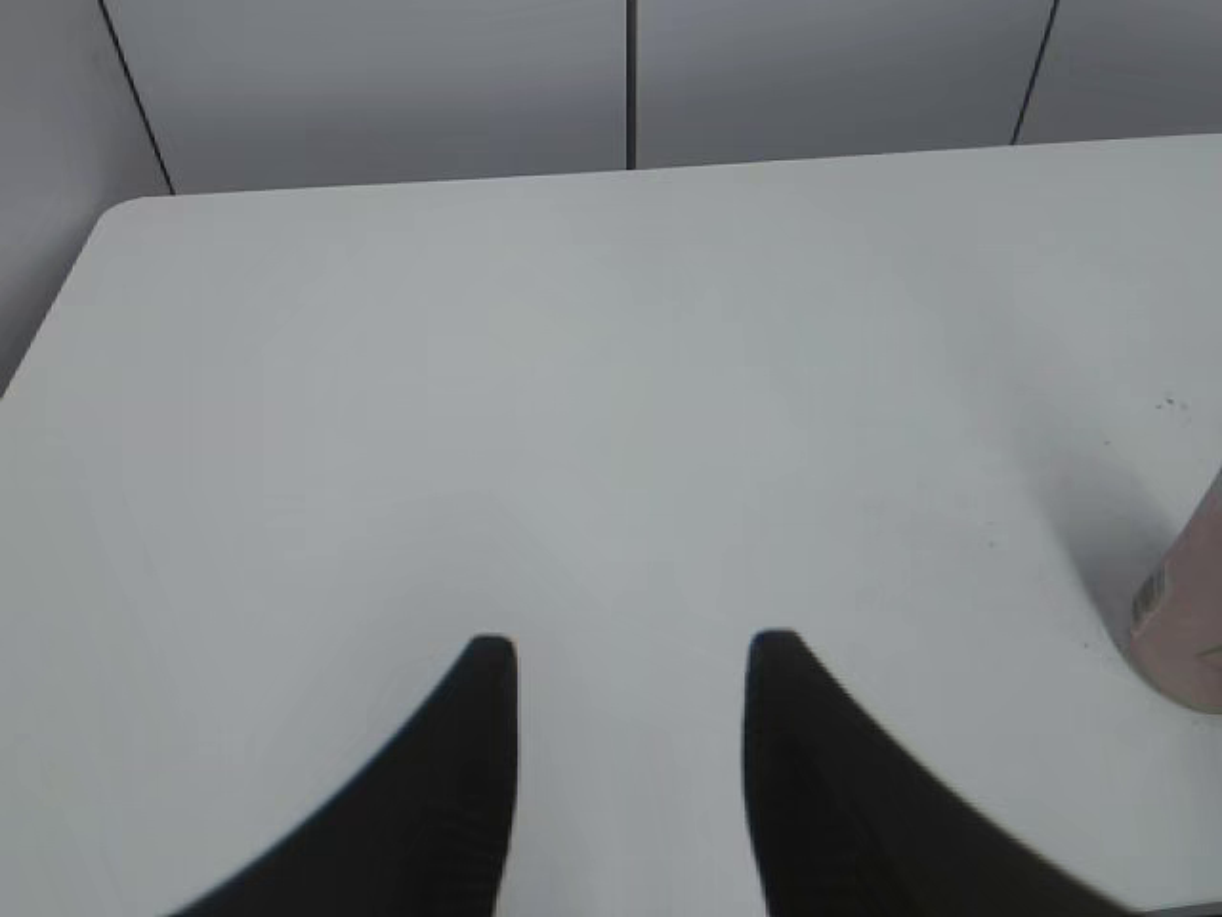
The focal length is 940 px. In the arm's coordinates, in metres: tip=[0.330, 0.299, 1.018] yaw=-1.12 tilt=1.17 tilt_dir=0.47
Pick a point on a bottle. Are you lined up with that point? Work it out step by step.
Bottle: pixel (1188, 616)
Going straight down, the gripper lands: below the image
Error right in the image ≈ 0.215 m
Error up in the image ≈ 0.155 m
Image right, in the arm's axes = (cos(yaw), sin(yaw)) = (cos(-1.12), sin(-1.12)) = (0.436, -0.900)
Image up, in the arm's axes = (-sin(yaw), cos(yaw)) = (0.900, 0.436)
Move = error right * image right + error up * image up = 0.215 * (0.436, -0.900) + 0.155 * (0.900, 0.436) = (0.233, -0.126) m
Goal = tip + move = (0.330, 0.299) + (0.233, -0.126) = (0.563, 0.173) m
Distance to move = sqrt(0.233^2 + (-0.126)^2) = 0.265 m
Lined up (within 0.02 m)? 0.265 >= 0.02, so no
